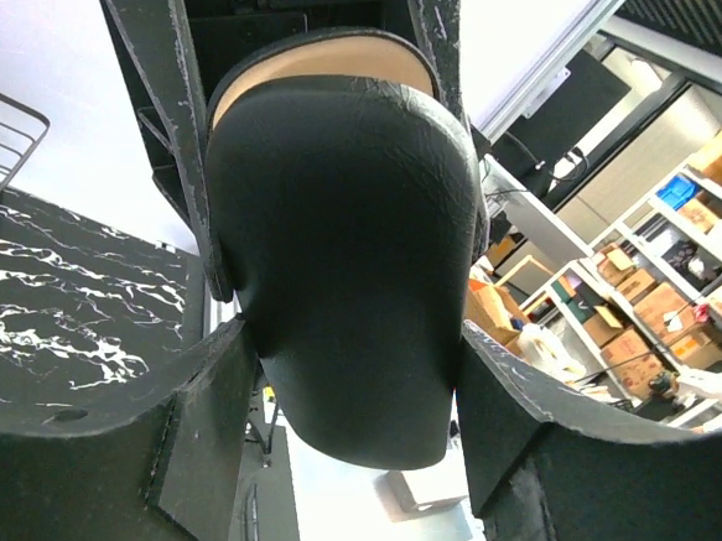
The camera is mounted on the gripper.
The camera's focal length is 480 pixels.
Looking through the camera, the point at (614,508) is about six centimetres away.
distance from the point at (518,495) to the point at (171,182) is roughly fourteen centimetres
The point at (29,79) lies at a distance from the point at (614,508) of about eighty-four centimetres.
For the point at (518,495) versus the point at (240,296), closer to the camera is the point at (518,495).
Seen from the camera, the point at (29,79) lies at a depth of sixty-seven centimetres.
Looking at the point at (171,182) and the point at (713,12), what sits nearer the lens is the point at (171,182).
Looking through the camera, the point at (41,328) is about fifty-six centimetres away.
